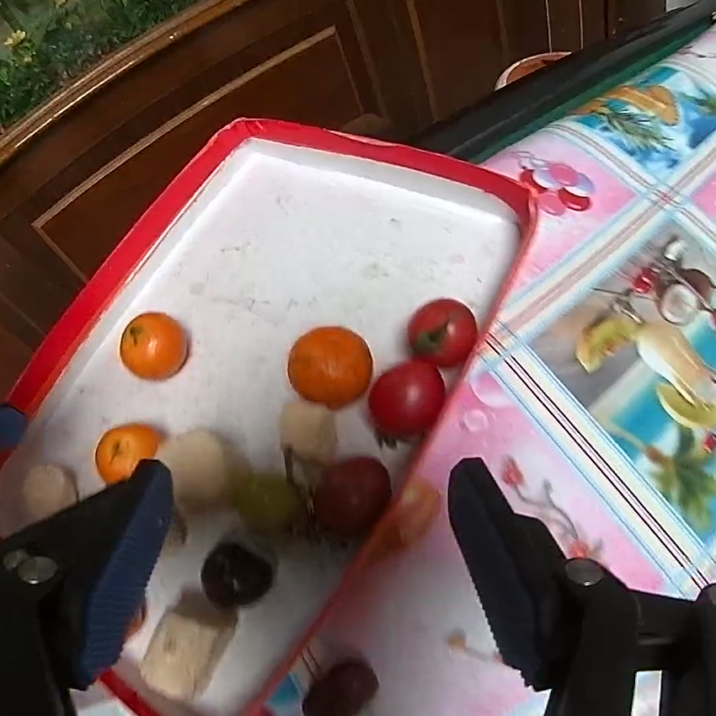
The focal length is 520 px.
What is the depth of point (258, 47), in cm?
80.7
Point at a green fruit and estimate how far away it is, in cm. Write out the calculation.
Location: (269, 503)
Edges: (245, 479), (292, 527)
Size in the image = √((292 - 245)² + (527 - 479)²) = 67 px
Physical size ≈ 2.6 cm
Depth = focal length · physical size / size in the image = 520 · 2.6 / 67 = 20.2 cm
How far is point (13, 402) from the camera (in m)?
0.25
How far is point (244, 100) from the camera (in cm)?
86.6
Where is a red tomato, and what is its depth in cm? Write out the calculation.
Location: (441, 332)
Edges: (412, 317), (472, 345)
Size in the image = √((472 - 412)² + (345 - 317)²) = 66 px
Physical size ≈ 2.7 cm
Depth = focal length · physical size / size in the image = 520 · 2.7 / 66 = 21.3 cm
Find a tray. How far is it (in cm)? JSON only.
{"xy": [287, 229], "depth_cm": 28.9}
